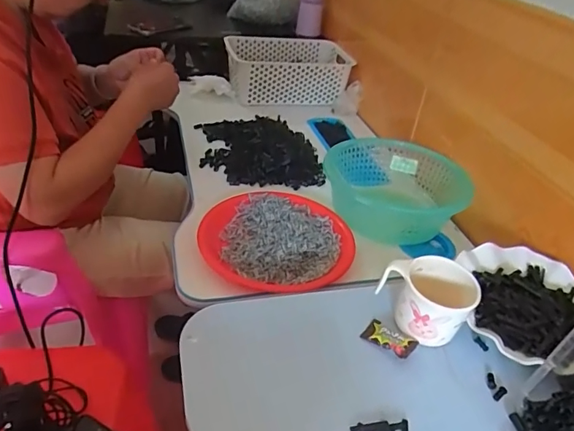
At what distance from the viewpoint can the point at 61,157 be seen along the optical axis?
70.2 cm

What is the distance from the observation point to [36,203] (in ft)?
2.370

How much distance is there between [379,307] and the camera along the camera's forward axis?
1.703ft

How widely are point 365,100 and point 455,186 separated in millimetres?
415

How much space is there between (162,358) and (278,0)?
1.060m

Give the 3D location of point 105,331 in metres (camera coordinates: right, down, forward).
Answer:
(-0.370, 0.237, 0.930)

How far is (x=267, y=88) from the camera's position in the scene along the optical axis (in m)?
1.115

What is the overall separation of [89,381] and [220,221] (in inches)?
13.36

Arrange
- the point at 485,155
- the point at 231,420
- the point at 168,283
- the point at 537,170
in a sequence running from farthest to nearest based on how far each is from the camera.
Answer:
the point at 168,283
the point at 485,155
the point at 537,170
the point at 231,420

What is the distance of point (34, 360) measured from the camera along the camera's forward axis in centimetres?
74.6

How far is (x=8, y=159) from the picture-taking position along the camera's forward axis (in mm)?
671

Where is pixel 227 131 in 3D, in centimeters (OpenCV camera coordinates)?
(-13.0, -18.5, 100.0)

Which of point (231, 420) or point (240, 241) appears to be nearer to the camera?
point (231, 420)

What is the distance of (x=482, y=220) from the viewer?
0.715 meters

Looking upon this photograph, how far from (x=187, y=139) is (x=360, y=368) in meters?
0.726

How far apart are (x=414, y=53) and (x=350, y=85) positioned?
0.211m

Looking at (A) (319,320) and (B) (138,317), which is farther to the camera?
(B) (138,317)

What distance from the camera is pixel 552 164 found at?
0.624 m

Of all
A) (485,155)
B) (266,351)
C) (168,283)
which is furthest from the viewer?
(168,283)

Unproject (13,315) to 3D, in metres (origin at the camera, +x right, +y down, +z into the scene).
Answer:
(-0.532, 0.194, 0.889)

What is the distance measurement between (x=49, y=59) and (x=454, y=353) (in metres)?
0.930

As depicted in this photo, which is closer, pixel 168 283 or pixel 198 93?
pixel 168 283

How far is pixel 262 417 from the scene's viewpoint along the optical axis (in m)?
0.423
